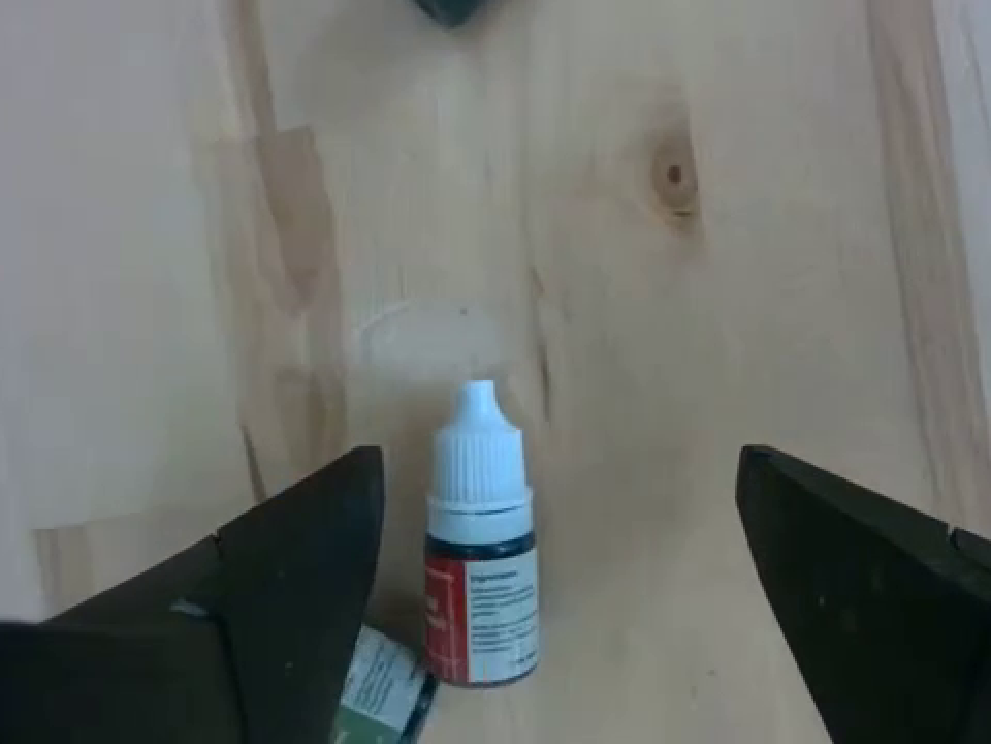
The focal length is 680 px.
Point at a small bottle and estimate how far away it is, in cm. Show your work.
Position in the image: (482, 567)
Opposite edges: (482, 381), (482, 687)
Apparent span = 687 - 381 = 306 px
True span ~ 4.9 cm
Distance = focal length * true span / apparent span = 680 * 4.9 / 306 = 10.9 cm
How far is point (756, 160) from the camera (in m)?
0.117
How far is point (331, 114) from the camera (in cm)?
12.0
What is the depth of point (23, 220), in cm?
12.3
